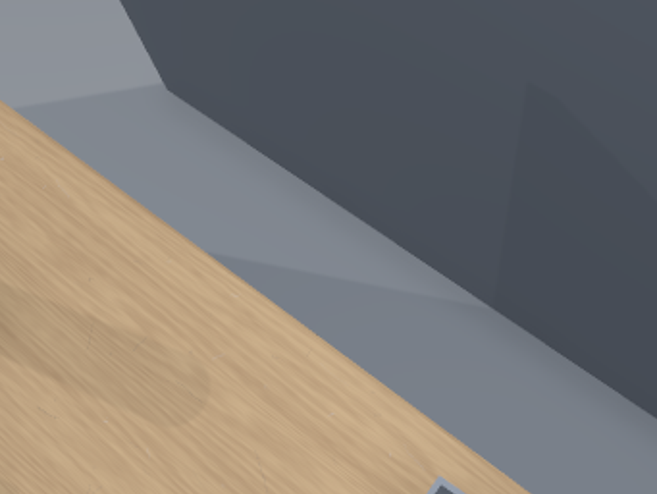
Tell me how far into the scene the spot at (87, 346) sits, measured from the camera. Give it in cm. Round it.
43

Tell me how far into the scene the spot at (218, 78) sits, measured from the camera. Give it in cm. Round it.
115

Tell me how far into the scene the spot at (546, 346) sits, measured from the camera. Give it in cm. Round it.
110

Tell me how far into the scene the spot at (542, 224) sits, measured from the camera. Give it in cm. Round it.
84

